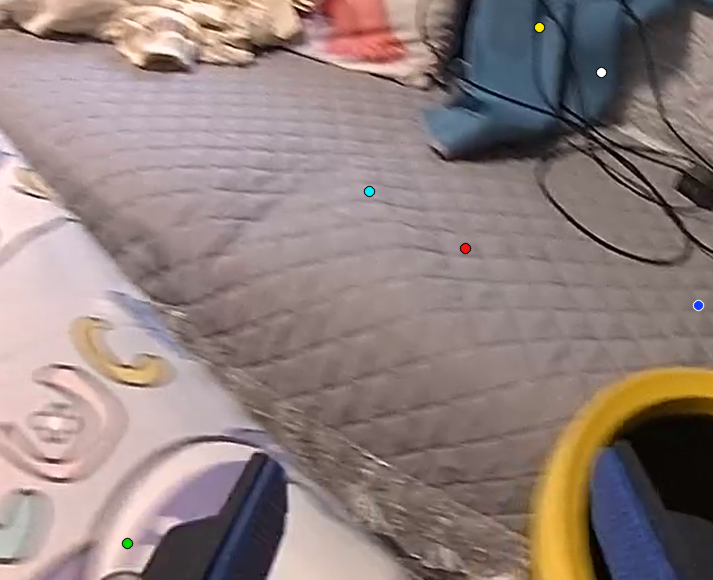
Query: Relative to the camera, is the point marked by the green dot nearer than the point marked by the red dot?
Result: yes
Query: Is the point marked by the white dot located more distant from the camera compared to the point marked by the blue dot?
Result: yes
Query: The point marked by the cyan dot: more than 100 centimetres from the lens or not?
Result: no
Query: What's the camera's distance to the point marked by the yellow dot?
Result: roughly 82.9 centimetres
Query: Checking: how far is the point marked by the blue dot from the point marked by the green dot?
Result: roughly 56.5 centimetres
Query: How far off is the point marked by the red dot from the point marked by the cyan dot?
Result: roughly 11.8 centimetres
